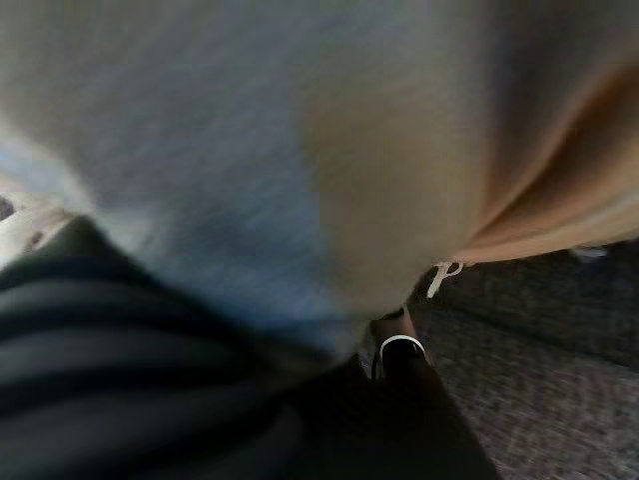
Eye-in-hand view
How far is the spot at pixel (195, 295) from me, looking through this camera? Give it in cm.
Approx. 6.1 cm
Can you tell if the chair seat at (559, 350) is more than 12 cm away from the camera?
Yes
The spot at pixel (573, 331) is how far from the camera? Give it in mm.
Approx. 283 mm
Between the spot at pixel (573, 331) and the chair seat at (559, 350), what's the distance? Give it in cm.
Approx. 2.1 cm
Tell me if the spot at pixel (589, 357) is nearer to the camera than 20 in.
Yes
